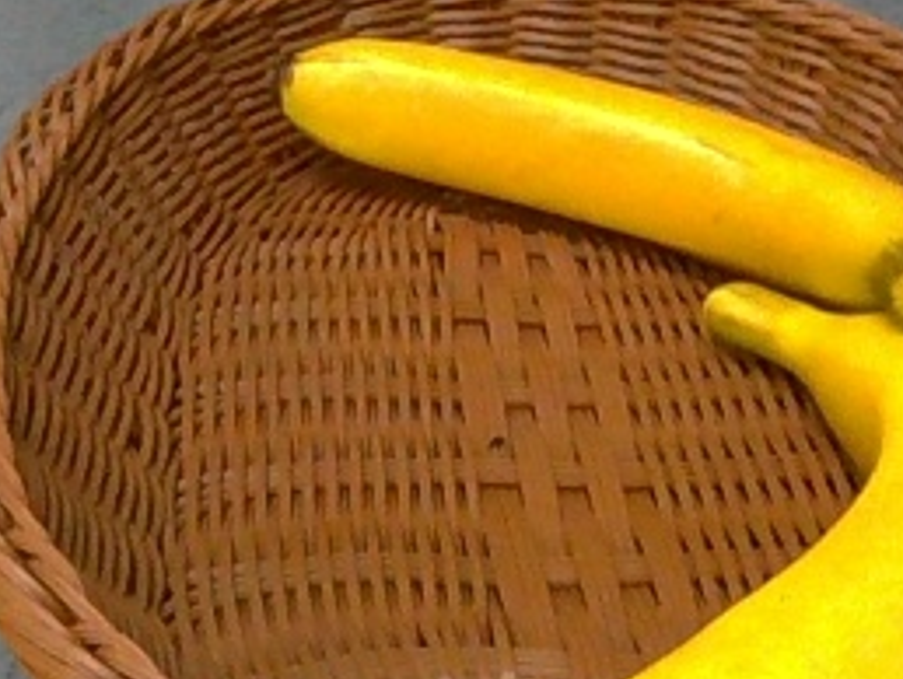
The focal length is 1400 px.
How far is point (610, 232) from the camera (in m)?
0.395
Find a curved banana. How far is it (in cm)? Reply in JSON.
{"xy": [827, 670], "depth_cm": 21.7}
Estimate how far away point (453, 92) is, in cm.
38.8
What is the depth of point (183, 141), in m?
0.397
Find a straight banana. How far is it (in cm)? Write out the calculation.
Pixel: (603, 159)
Endpoints: (609, 228), (651, 91)
Span in the image = √((651 − 609)² + (228 − 91)²) = 143 px
True span ≈ 3.9 cm
Depth = focal length × true span ÷ span in the image = 1400 × 3.9 ÷ 143 = 38.2 cm
